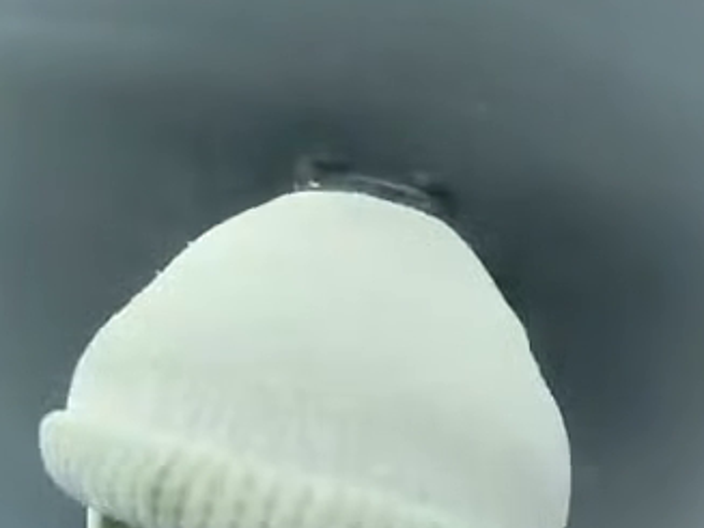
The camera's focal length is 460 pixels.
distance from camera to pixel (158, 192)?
Approx. 137 millimeters.
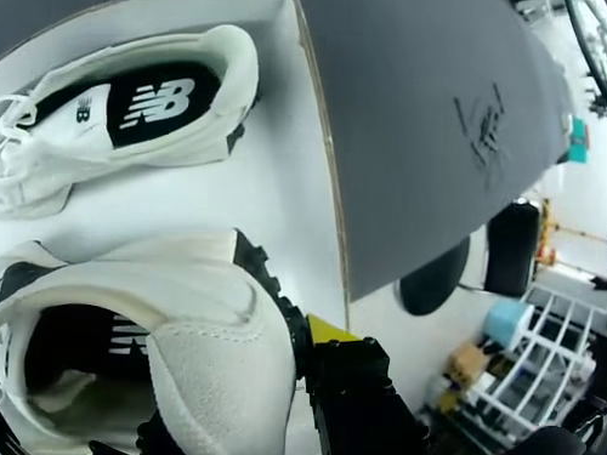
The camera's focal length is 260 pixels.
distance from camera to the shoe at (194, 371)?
Approx. 61 millimeters.
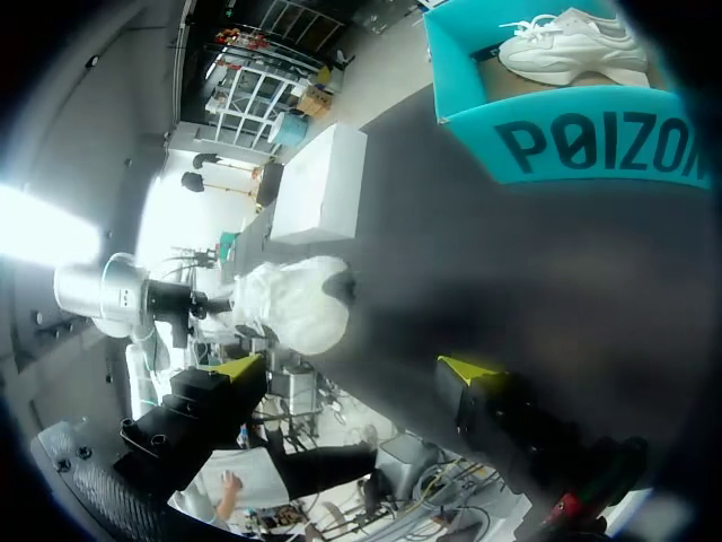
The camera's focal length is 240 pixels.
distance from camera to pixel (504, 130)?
Approx. 167 millimeters.
